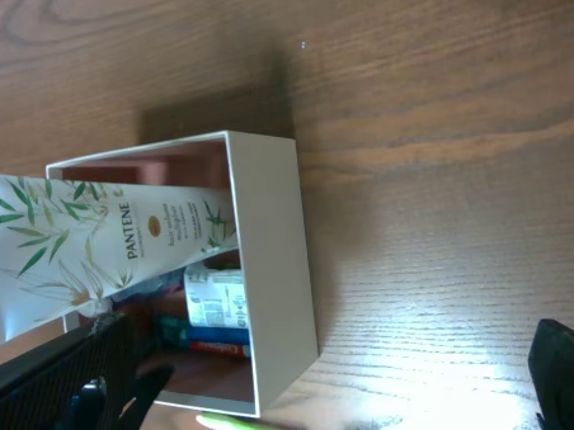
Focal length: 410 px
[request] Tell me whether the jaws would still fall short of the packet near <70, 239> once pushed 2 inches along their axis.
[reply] Yep.
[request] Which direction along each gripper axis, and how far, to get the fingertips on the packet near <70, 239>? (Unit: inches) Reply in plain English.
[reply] The hand-frame displacement from the fingertips to the packet near <70, 239> is 5.2 inches to the left, 1.3 inches down and 4.3 inches forward.
